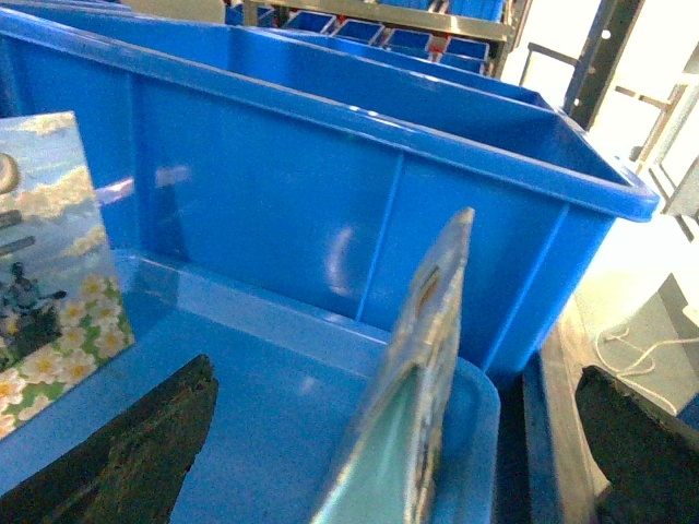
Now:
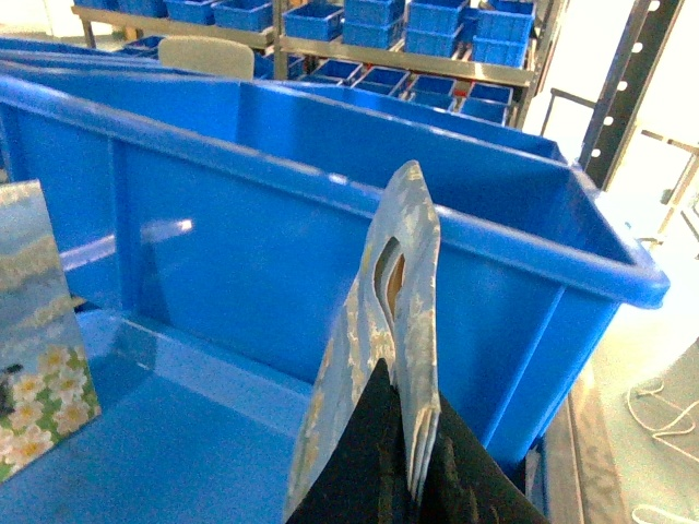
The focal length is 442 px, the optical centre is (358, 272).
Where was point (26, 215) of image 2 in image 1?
[63, 145]
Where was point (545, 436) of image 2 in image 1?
[541, 350]
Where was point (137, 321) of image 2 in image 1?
[156, 260]
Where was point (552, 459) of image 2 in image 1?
[547, 367]
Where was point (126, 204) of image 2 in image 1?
[144, 142]
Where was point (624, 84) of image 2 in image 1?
[607, 33]
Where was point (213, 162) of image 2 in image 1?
[238, 95]
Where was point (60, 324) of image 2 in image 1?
[96, 255]
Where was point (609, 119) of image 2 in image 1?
[592, 69]
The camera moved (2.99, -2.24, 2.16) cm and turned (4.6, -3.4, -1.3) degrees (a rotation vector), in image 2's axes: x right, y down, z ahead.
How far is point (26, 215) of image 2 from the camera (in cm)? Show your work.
In image 1: (63, 145)
Lens distortion: small
With the camera's turn undone = (63, 145) rotated by (-4.6, 3.4, 1.3) degrees = (107, 180)
Disparity in x = 107 − 26 = 81 px
Pixels from centre = 107 − 358 = -251 px
Depth = (focal length × move right − pixels from centre × move ahead) ÷ disparity = (442 × 2.99 − (-251) × 2.16) ÷ 81 = (1321.58 − (-542.16)) ÷ 81 = 1863.74 ÷ 81 = 23.0 cm
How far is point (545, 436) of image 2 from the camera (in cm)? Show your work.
In image 1: (541, 350)
Lens distortion: small
With the camera's turn undone = (541, 350) rotated by (-4.6, 3.4, 1.3) degrees = (574, 395)
Disparity in y = 395 − 436 = -41 px
Pixels from centre = 395 − 272 = 123 px
Depth = (focal length × move down − pixels from centre × move ahead) ÷ disparity = (442 × (-2.24) − 123 × 2.16) ÷ (-41) = (-990.08 − 265.68) ÷ (-41) = -1255.76 ÷ (-41) = 30.6 cm
